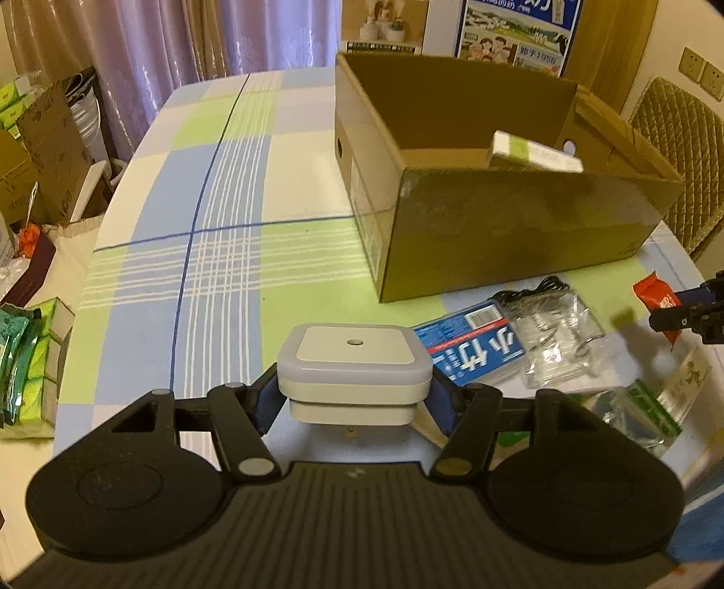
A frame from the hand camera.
**How far away does the open cardboard box at <512, 236> sit from the point where this was shot? Give it in millimeters.**
~204 millimetres

**Tell me if the white square plug-in night light at <355, 363> is nearer to the camera than 50 millimetres. Answer yes or no.**
no

**Is pixel <354, 400> out past 240 millimetres from the camera? Answer yes or no.**
no

**i need the depth for pixel <228, 403>
Give it in millimeters.**
~88 millimetres

**Please estimate how far the white square plug-in night light at <355, 363> lies from pixel <387, 199>. Give it in millimeters.**
~99 millimetres

**What's the depth to pixel <464, 123>? Give it in millimeters.**
~331 millimetres

**Depth estimate for pixel <387, 199>, please. Give it in millimeters.**
~177 millimetres

**What's the z-distance of pixel <507, 104> from the camera? Give it in millimeters.**
~311 millimetres

